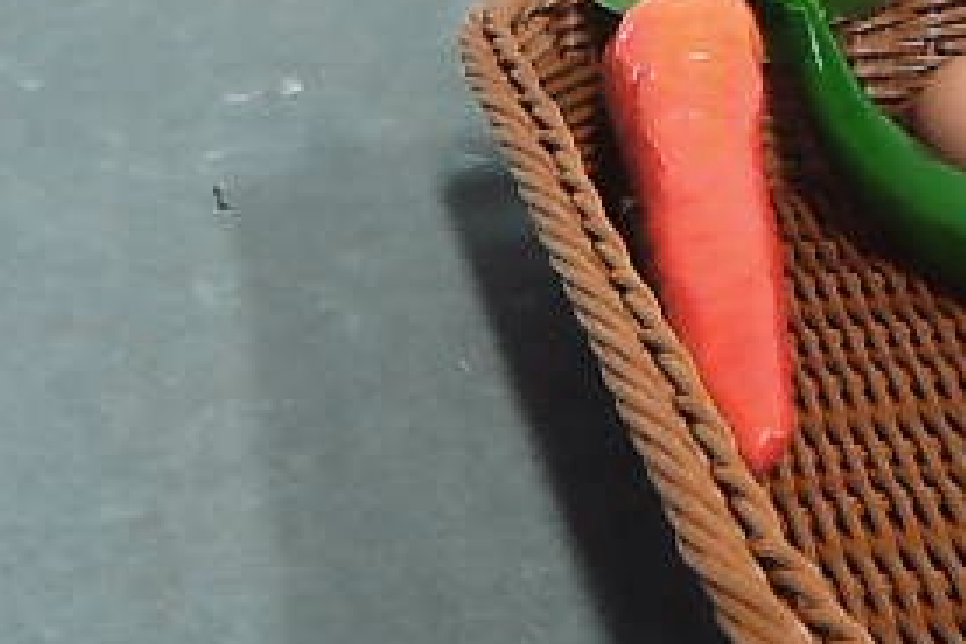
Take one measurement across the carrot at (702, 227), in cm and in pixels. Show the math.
Actual span: about 2.8 cm
Endpoints: (645, 233), (774, 220)
Apparent span = sqrt((774 - 645)^2 + (233 - 220)^2) = 130 px
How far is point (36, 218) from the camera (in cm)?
46.9
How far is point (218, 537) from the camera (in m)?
0.341
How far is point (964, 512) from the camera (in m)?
0.320
